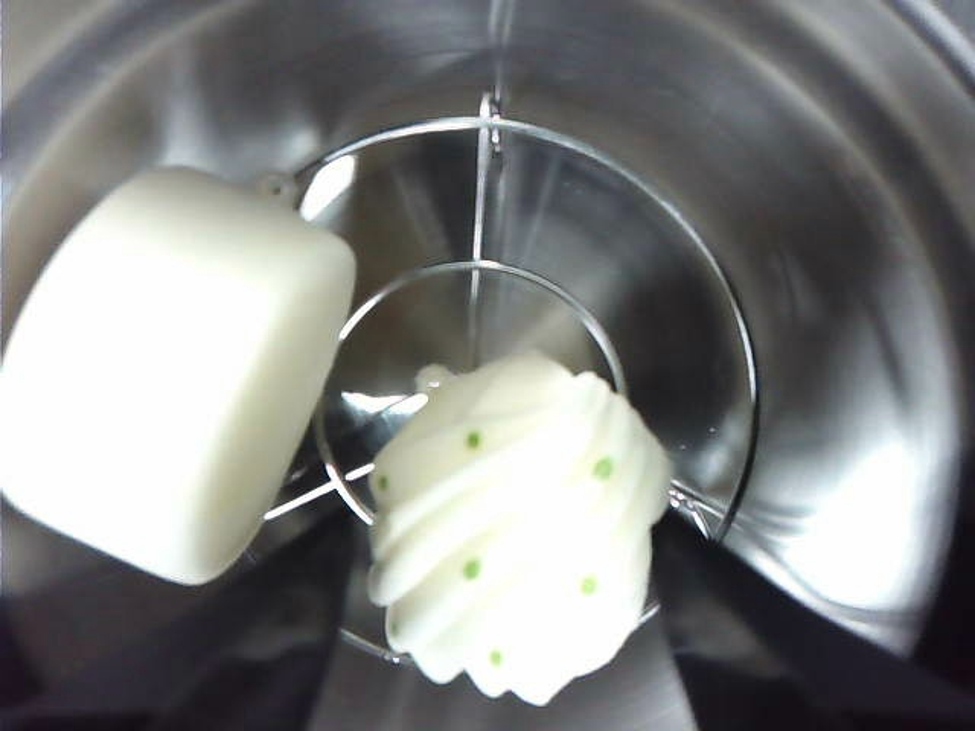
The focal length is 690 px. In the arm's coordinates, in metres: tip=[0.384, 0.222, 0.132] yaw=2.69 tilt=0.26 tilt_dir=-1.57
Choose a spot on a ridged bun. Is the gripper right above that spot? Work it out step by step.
Ridged bun: pixel (518, 526)
Spot straight below the gripper: (504, 528)
Error right in the picture: about 0.005 m
Error up in the picture: about 0.009 m
Picture right, in the arm's axes = (cos(yaw), sin(yaw)) = (cos(2.69), sin(2.69)) = (-0.900, 0.436)
Picture up, in the arm's axes = (-sin(yaw), cos(yaw)) = (-0.436, -0.900)
Move = error right * picture right + error up * picture up = 0.005 * (-0.900, 0.436) + 0.009 * (-0.436, -0.900) = (-0.008, -0.006) m
Target = tip + move = (0.384, 0.222) + (-0.008, -0.006) = (0.376, 0.216) m
Distance to move = sqrt((-0.008)^2 + (-0.006)^2) = 0.010 m
Lined up (within 0.02 m)? 0.010 < 0.02, so yes
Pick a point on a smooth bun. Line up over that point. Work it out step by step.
Smooth bun: pixel (169, 373)
Spot straight below the gripper: (504, 528)
Error right in the picture: about -0.039 m
Error up in the picture: about 0.032 m
Picture right, in the arm's axes = (cos(yaw), sin(yaw)) = (cos(2.69), sin(2.69)) = (-0.900, 0.436)
Picture up, in the arm's axes = (-sin(yaw), cos(yaw)) = (-0.436, -0.900)
Move = error right * picture right + error up * picture up = -0.039 * (-0.900, 0.436) + 0.032 * (-0.436, -0.900) = (0.021, -0.046) m
Target = tip + move = (0.384, 0.222) + (0.021, -0.046) = (0.405, 0.176) m
Distance to move = sqrt(0.021^2 + (-0.046)^2) = 0.051 m
Already lined up (within 0.02 m)? 0.051 >= 0.02, so no
